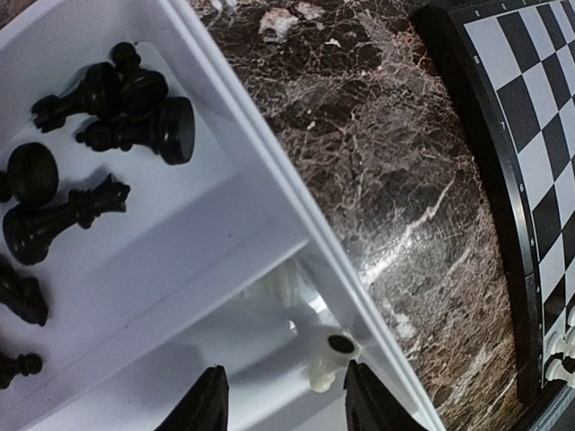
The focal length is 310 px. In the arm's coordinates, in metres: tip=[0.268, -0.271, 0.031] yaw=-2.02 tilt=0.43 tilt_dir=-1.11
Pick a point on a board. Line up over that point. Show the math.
Board: at (504, 54)
Spot straight below the gripper: (276, 360)
Offset right in the image ≈ 0.112 m
Offset up in the image ≈ 0.129 m
Image right, in the arm's axes = (cos(yaw), sin(yaw)) = (cos(-2.02), sin(-2.02)) = (-0.434, -0.901)
Image up, in the arm's axes = (-sin(yaw), cos(yaw)) = (0.901, -0.434)
Move = offset right × image right + offset up × image up = 0.112 × (-0.434, -0.901) + 0.129 × (0.901, -0.434) = (0.068, -0.157) m
Goal = tip + move = (0.268, -0.271) + (0.068, -0.157) = (0.336, -0.428) m
Distance to move = √(0.068² + (-0.157)²) = 0.171 m
Lined up before the move (within 0.02 m)? 0.171 ≥ 0.02, so no
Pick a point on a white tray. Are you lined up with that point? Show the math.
White tray: at (208, 224)
Spot straight below the gripper: (276, 360)
Offset right in the image ≈ -0.021 m
Offset up in the image ≈ 0.051 m
Image right, in the arm's axes = (cos(yaw), sin(yaw)) = (cos(-2.02), sin(-2.02)) = (-0.434, -0.901)
Image up, in the arm's axes = (-sin(yaw), cos(yaw)) = (0.901, -0.434)
Move = offset right × image right + offset up × image up = -0.021 × (-0.434, -0.901) + 0.051 × (0.901, -0.434) = (0.055, -0.003) m
Goal = tip + move = (0.268, -0.271) + (0.055, -0.003) = (0.323, -0.274) m
Distance to move = √(0.055² + (-0.003)²) = 0.055 m
Lined up (within 0.02 m)? 0.055 ≥ 0.02, so no
